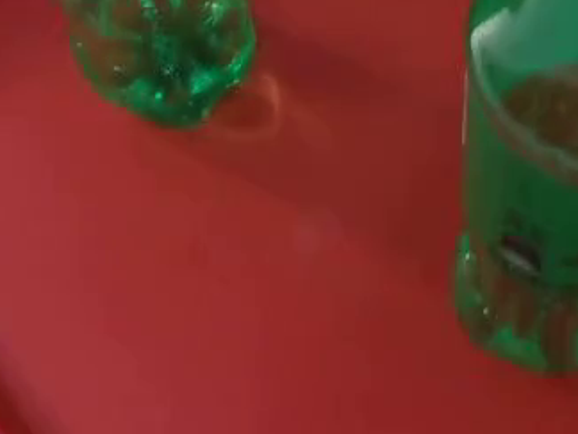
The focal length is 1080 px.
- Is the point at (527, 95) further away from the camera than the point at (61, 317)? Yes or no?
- no
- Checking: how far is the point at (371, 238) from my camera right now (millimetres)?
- approx. 368 mm
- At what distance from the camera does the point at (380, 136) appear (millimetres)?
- approx. 381 mm
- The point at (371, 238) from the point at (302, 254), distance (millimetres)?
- approx. 24 mm
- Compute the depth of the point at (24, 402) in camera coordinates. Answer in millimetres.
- approx. 359 mm
